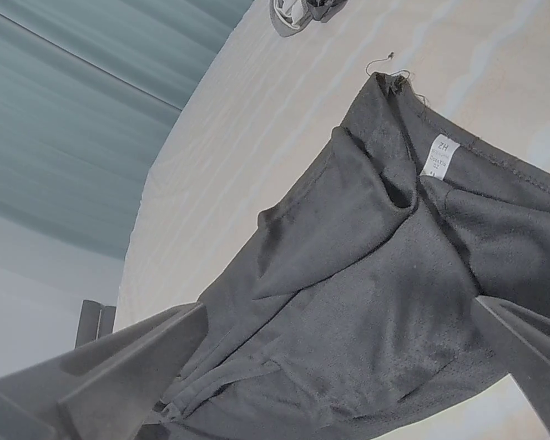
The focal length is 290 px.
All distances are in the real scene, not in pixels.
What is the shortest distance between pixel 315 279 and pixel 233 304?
0.126 m

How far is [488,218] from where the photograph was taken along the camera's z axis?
11.1cm

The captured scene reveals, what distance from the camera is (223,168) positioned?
498 millimetres

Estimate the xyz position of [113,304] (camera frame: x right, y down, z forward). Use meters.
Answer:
(-1.397, 0.753, 2.388)

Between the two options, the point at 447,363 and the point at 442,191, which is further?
the point at 442,191

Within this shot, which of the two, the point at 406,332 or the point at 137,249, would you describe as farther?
the point at 137,249

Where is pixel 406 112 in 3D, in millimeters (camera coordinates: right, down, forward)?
(96, -78, 186)

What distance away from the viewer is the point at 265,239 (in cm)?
27.5

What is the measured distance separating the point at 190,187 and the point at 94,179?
5.780 feet

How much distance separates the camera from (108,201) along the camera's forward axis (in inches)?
84.31

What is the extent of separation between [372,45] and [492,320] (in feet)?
0.916

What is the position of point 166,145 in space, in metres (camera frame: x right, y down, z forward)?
(-0.553, -0.352, 1.391)

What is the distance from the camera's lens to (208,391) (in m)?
0.292

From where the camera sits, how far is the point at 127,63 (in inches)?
56.80

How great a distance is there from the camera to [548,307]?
8.7cm

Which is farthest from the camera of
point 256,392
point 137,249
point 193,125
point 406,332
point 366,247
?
point 137,249

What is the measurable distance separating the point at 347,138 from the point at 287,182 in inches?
4.16

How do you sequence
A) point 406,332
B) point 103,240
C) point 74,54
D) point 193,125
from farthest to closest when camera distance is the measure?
point 103,240 → point 74,54 → point 193,125 → point 406,332

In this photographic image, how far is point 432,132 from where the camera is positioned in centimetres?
16.4

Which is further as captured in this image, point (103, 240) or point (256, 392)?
point (103, 240)

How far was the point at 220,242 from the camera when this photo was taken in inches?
16.35

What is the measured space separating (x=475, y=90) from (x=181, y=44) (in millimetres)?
1695

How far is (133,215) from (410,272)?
2468 millimetres
